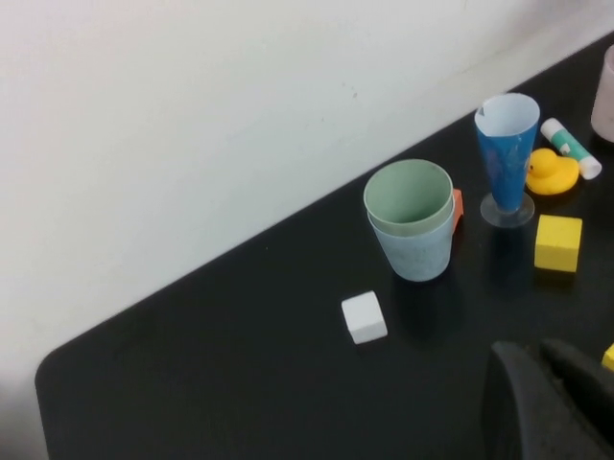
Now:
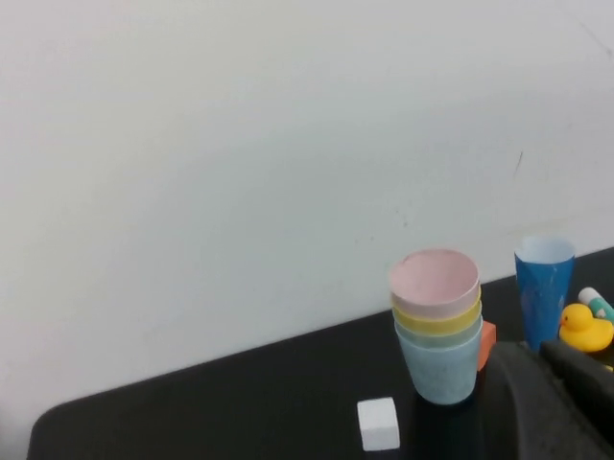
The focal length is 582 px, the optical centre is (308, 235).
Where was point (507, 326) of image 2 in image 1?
[470, 174]
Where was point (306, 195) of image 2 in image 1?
[242, 95]
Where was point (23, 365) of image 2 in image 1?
[0, 333]
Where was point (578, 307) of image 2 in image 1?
[542, 152]
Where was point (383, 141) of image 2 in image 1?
[314, 12]
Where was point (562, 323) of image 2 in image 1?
[528, 173]
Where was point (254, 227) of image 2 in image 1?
[194, 143]
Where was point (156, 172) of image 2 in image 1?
[67, 118]
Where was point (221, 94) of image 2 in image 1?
[112, 10]
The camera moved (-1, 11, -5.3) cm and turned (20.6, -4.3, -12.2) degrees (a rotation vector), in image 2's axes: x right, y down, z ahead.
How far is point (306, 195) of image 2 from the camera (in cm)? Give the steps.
In image 1: (242, 95)
Lens distortion: small
Without the rotation = (242, 95) rotated by (-20.6, 4.3, 12.2) degrees = (295, 300)
Shift in y = 300 − 195 = 105 px
Pixels from centre = 300 − 235 = 65 px
Depth = (focal length × move down − pixels from centre × move ahead) ÷ shift = (582 × 11 − 65 × (-5.3)) ÷ 105 = (6402 − (-344.5)) ÷ 105 = 6746.5 ÷ 105 = 64.3 cm
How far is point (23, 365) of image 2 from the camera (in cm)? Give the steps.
In image 1: (0, 333)
Lens distortion: small
Without the rotation = (0, 333) rotated by (-20.6, 4.3, 12.2) degrees = (-14, 489)
Shift in y = 489 − 365 = 124 px
Pixels from centre = 489 − 235 = 254 px
Depth = (focal length × move down − pixels from centre × move ahead) ÷ shift = (582 × 11 − 254 × (-5.3)) ÷ 124 = (6402 − (-1346.2)) ÷ 124 = 7748.2 ÷ 124 = 62.5 cm
